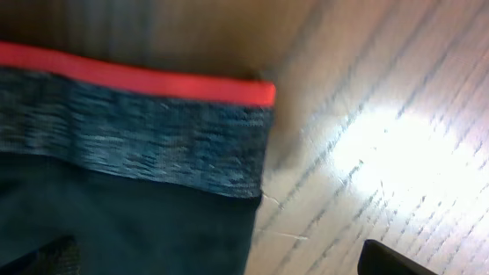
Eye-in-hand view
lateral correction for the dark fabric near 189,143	Left
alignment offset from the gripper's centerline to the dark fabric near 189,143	Left 1.2 centimeters / up 2.7 centimeters
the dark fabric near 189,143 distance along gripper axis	3.7 centimeters
